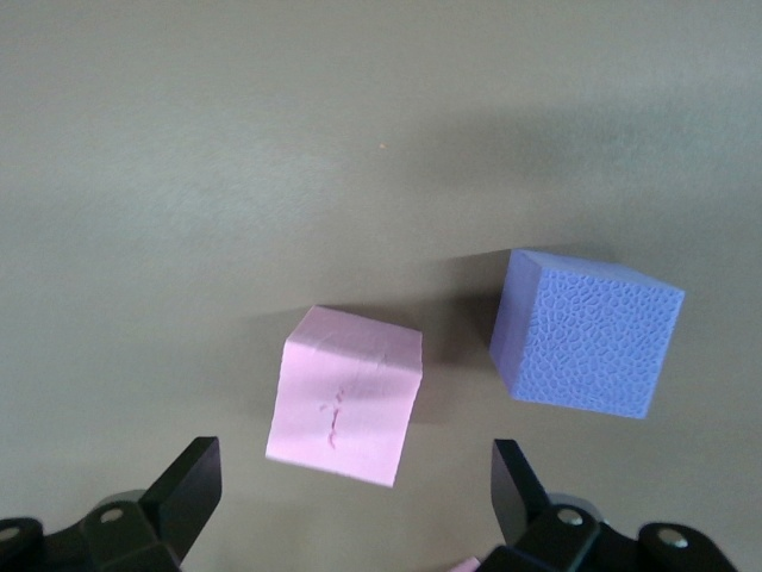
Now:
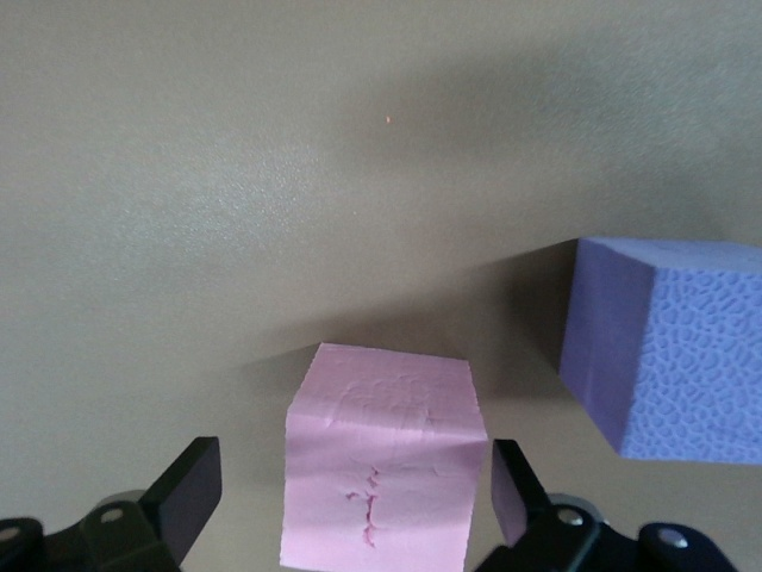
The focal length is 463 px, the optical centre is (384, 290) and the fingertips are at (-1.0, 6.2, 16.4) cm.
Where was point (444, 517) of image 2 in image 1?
[387, 430]
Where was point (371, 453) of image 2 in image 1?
[341, 376]
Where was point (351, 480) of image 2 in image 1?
[325, 396]
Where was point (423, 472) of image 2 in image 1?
[375, 395]
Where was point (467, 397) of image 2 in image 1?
[415, 351]
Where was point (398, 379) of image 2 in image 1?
[367, 335]
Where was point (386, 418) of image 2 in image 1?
[354, 354]
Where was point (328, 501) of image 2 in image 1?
[306, 410]
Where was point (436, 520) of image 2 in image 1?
[381, 431]
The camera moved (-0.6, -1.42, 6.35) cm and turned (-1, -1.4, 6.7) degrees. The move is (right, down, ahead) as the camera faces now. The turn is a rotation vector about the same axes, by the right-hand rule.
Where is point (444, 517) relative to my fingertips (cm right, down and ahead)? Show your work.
Match in image 1: (387, 430)
Lens distortion: small
Corrected for the turn = (387, 430) rotated by (1, 1.4, -6.7) degrees = (414, 419)
Disparity in y = 419 - 517 = -98 px
Pixels from centre = 419 - 290 = 129 px
Depth = (focal length * move down - pixels from centre * move ahead) / disparity = (463 * (-1.42) - 129 * 6.35) / (-98) = (-657.46 - 819.15) / (-98) = -1476.61 / (-98) = 15.1 cm
Right of the camera = (x - centre x) * depth / focal length = (444 - 384) * 15.1 / 463 = 2.0 cm
Down from the camera = (y - centre y) * depth / focal length = (517 - 290) * 15.1 / 463 = 7.4 cm
Offset = (right, down, depth) - fingertips = (2.0, 7.4, 15.1) - (-1.0, 6.2, 16.4) = (3.0, 1.2, -1.3) cm
If I closed now, would that point be between the fingertips? maybe
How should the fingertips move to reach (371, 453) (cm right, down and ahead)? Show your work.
Match in image 1: (341, 376)
Lens distortion: small
Corrected for the turn = (341, 376) rotated by (1, 1.4, -6.7) degrees = (362, 371)
Disparity in y = 371 - 453 = -82 px
Pixels from centre = 371 - 290 = 81 px
Depth = (focal length * move down - pixels from centre * move ahead) / disparity = (463 * (-1.42) - 81 * 6.35) / (-82) = (-657.46 - 514.35) / (-82) = -1171.81 / (-82) = 14.3 cm
Right of the camera = (x - centre x) * depth / focal length = (371 - 384) * 14.3 / 463 = -0.4 cm
Down from the camera = (y - centre y) * depth / focal length = (453 - 290) * 14.3 / 463 = 5.0 cm
Offset = (right, down, depth) - fingertips = (-0.4, 5.0, 14.3) - (-1.0, 6.2, 16.4) = (0.6, -1.2, -2.1) cm
If I closed now, would that point be between the fingertips? maybe
